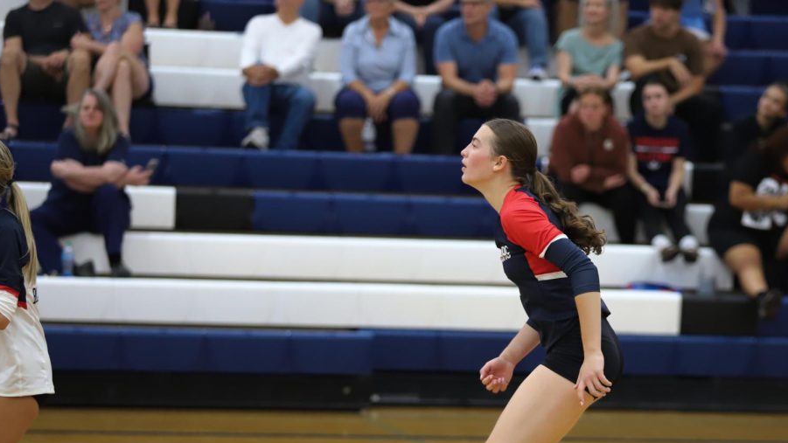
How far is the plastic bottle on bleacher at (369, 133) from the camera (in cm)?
1929.7
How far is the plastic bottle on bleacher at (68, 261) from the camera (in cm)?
1620.3
